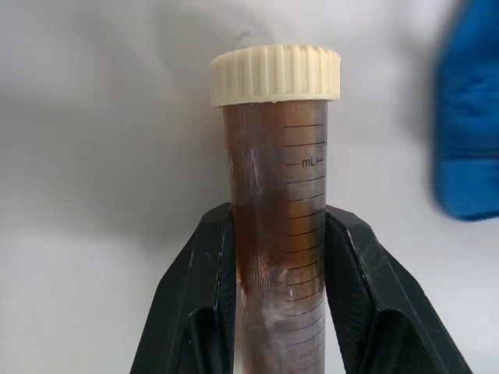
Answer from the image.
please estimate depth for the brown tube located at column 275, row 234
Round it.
0.08 meters
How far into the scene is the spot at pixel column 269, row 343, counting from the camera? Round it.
0.09 meters
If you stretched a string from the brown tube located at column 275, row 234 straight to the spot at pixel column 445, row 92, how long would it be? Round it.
0.09 meters
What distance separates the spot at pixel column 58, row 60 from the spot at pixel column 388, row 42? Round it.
0.11 meters
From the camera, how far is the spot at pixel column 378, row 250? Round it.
0.07 meters
